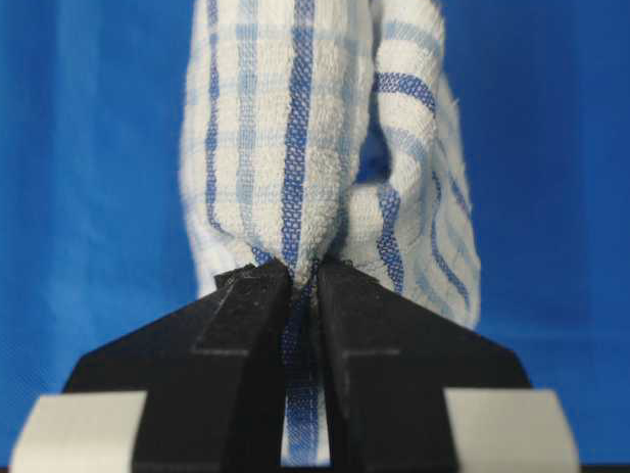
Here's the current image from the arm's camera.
> What's the range from the camera to the spot at 305,80? Answer in millimetres.
144 mm.
> How far is the spot at 184,48 to the spot at 33,46? Answer in millimetres.
63 mm.
> For the log: distance between the spot at 101,65 and the spot at 147,274? Answer in millimetres.
92 mm.
> Give me the range from the camera to the spot at 184,48. Answer in millimetres.
289 mm.
> Depth of the spot at 33,46 from the viewer? Answer in millimetres.
283 mm.
> Find out if the spot at 155,148 is farther than 700 mm from the camera
No.
> What's the distance between the spot at 73,287 and the spot at 305,80? Answer in millimetres.
177 mm.
